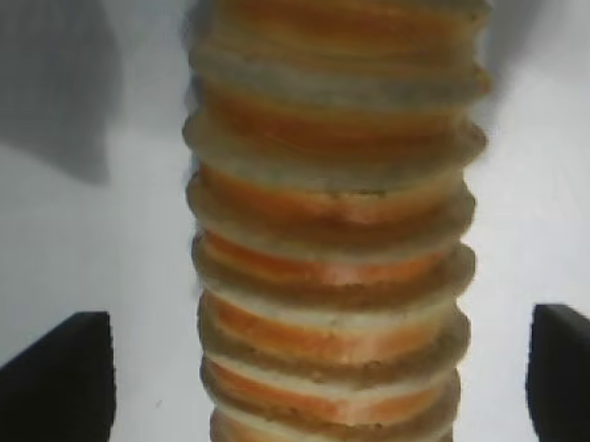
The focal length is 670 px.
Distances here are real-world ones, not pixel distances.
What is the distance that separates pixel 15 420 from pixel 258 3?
0.067 m

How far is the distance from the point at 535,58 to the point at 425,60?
0.041m

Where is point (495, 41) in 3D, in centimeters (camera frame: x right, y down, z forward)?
(3.9, -3.5, 13.0)

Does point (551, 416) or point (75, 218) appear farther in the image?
point (75, 218)

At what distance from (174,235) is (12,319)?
1.90 inches

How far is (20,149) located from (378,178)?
86 mm

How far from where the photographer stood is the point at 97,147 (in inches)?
5.74

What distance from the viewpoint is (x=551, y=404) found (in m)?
0.113

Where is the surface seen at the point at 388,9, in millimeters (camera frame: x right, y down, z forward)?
(14, -31, 98)

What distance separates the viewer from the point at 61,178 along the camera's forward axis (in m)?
0.150

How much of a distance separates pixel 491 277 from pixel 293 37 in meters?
0.082

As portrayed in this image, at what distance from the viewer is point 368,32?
9.9 cm

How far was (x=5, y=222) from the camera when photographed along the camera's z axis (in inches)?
6.14

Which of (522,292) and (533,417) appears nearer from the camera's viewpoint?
(533,417)

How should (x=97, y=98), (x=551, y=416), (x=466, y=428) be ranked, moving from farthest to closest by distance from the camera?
(x=466, y=428), (x=97, y=98), (x=551, y=416)

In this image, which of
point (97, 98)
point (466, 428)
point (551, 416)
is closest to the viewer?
point (551, 416)

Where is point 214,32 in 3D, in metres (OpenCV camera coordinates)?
(-0.013, -0.031, 0.110)

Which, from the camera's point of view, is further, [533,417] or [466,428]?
[466,428]

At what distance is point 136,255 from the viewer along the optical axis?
159mm

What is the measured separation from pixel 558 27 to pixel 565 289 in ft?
0.199

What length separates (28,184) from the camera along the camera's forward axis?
15.1 cm

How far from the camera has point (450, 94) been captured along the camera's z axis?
102mm

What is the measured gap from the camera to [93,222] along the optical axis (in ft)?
0.508
